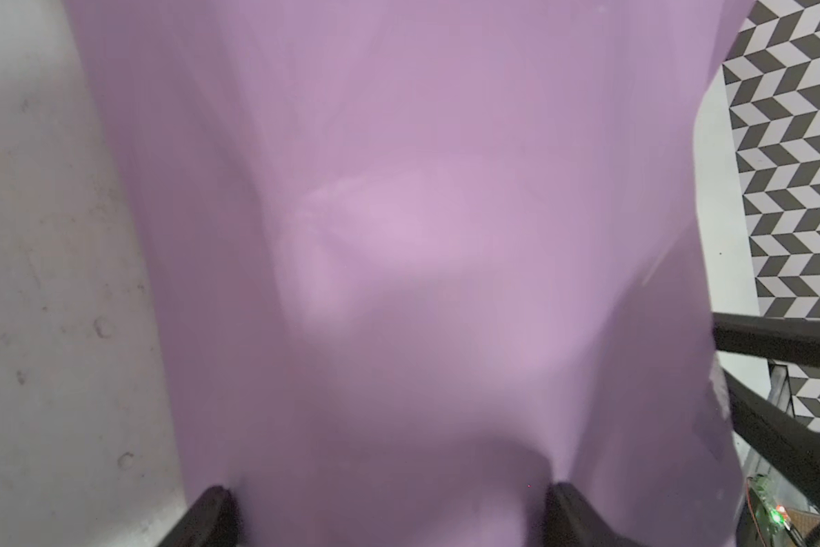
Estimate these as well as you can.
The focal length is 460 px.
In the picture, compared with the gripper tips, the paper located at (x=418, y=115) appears higher.
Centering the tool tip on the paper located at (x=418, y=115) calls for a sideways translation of 0.8 centimetres right.
